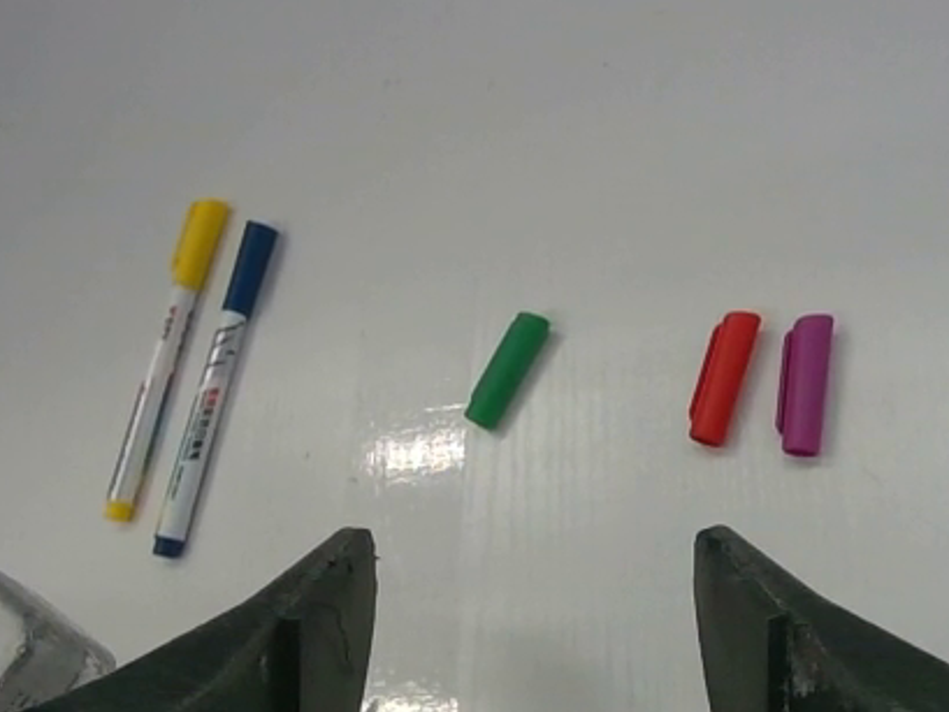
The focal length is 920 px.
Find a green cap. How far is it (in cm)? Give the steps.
Location: (527, 335)
Endpoints: (477, 422), (538, 315)
Size in pixels = √((538 - 477)² + (422 - 315)²) = 123 px
Real size ≈ 4.1 cm
Distance = focal length · real size / size in pixels = 920 · 4.1 / 123 = 30.7 cm
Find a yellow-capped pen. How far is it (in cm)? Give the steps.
Location: (196, 246)
Endpoints: (111, 517), (212, 201)
Size in pixels = √((212 - 111)² + (517 - 201)²) = 332 px
Real size ≈ 13.8 cm
Distance = focal length · real size / size in pixels = 920 · 13.8 / 332 = 38.2 cm
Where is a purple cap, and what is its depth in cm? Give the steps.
Location: (810, 339)
Endpoints: (796, 455), (810, 315)
Size in pixels = √((810 - 796)² + (455 - 315)²) = 141 px
Real size ≈ 4.3 cm
Distance = focal length · real size / size in pixels = 920 · 4.3 / 141 = 28.1 cm
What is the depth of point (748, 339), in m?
0.278
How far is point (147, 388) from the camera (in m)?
0.369
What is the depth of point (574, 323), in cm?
31.1
